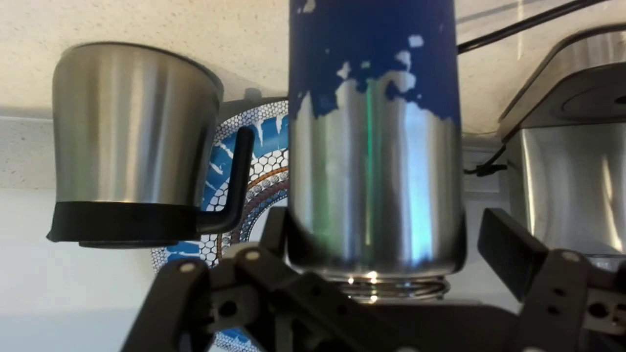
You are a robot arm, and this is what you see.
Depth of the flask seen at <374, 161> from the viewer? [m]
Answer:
about 0.131 m
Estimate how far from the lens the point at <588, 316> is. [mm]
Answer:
about 113 mm
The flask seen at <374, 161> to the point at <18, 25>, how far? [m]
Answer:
about 0.330 m
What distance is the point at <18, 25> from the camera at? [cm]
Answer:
about 29.3 cm
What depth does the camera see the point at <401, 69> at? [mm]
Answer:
about 132 mm
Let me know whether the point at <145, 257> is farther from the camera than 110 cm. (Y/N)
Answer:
N
